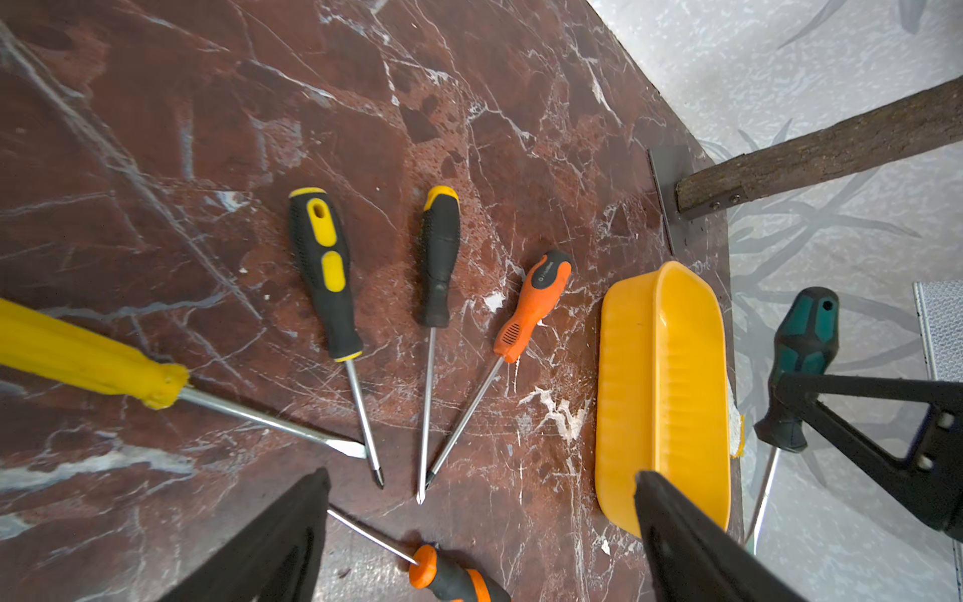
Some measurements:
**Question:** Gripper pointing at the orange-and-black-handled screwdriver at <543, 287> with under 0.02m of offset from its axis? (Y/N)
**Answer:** N

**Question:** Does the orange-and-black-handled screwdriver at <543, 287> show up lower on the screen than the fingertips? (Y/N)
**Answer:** N.

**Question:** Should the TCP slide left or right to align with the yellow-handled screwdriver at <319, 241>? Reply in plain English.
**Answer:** With the gripper as reference, the yellow-handled screwdriver at <319, 241> sits to the left.

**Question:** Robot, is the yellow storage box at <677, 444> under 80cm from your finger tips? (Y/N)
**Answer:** Y

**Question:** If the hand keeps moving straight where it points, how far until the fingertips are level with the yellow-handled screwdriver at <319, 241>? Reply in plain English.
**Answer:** To be level with the yellow-handled screwdriver at <319, 241>, the gripper must still advance 9.7cm.

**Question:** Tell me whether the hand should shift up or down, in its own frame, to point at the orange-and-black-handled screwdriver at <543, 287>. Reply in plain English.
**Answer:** To aim directly at the orange-and-black-handled screwdriver at <543, 287>, the end effector must shift, in its own frame, down.

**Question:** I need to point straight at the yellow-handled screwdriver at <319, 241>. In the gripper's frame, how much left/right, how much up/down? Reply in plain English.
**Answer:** The sideways and vertical offset from the gripper's axis to the yellow-handled screwdriver at <319, 241> is 7.8cm to the left and 3.7cm up.

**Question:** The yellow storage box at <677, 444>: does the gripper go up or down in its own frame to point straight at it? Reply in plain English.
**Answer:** For pointing at the yellow storage box at <677, 444>, the required vertical shift in the end effector's frame is down.

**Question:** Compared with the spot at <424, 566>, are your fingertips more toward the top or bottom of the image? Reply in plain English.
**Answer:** The fingertips are nearer the top of the image than the spot at <424, 566>.

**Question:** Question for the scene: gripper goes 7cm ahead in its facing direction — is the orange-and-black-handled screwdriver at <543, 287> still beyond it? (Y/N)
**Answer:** Y

